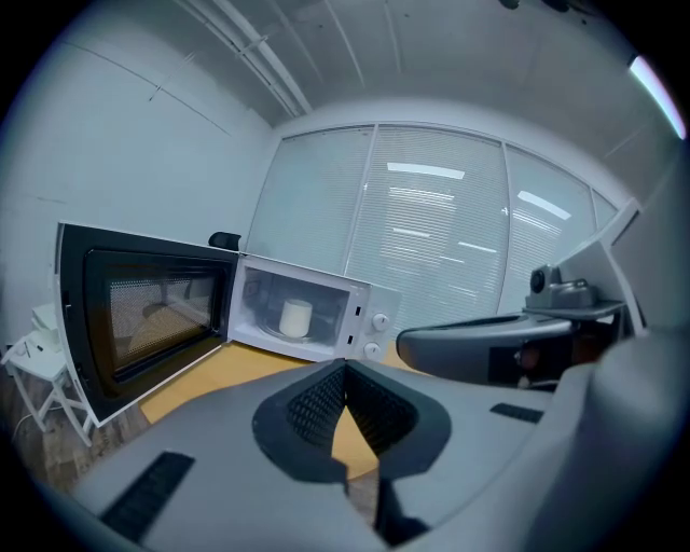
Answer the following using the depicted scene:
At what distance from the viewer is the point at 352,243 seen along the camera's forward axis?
47.16 inches

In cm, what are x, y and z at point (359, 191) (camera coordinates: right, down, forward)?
(11.2, -67.6, 119.3)

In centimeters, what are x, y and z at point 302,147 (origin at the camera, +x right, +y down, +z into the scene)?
(-45.8, -139.1, 143.9)

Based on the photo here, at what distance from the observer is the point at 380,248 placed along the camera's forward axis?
1.128m

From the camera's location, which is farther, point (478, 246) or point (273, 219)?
point (273, 219)

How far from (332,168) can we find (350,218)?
546mm

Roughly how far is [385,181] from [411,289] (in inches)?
32.97

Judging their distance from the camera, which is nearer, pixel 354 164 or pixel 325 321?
pixel 325 321

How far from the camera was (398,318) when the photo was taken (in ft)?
3.481

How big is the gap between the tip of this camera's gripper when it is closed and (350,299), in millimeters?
303

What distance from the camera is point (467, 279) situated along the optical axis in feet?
3.031

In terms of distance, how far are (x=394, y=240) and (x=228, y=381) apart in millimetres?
1126

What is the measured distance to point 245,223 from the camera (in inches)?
61.83

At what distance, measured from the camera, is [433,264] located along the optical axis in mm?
1003

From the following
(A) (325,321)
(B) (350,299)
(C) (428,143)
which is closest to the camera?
(B) (350,299)

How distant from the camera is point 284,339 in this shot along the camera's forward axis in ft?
1.405

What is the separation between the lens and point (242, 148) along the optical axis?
138.1 cm

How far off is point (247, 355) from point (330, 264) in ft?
3.111

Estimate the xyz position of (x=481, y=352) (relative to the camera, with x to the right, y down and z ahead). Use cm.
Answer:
(7.5, 4.2, 7.0)

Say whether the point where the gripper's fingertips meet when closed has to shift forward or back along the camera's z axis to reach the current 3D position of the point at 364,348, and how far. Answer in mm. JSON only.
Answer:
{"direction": "forward", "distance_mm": 275}

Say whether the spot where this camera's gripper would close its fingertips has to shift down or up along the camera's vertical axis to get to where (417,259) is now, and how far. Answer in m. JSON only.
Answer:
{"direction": "up", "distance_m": 0.173}

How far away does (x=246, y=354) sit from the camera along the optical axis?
0.376 m

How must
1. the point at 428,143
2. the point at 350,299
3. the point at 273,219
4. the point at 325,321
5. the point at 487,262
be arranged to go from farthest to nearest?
the point at 273,219 > the point at 428,143 > the point at 487,262 > the point at 325,321 > the point at 350,299

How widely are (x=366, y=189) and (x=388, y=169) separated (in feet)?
0.805

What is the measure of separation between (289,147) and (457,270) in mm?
2057

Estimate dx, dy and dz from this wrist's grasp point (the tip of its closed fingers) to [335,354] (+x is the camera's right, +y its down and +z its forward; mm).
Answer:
(-34, 158, 309)

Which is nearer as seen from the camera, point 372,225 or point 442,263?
point 442,263
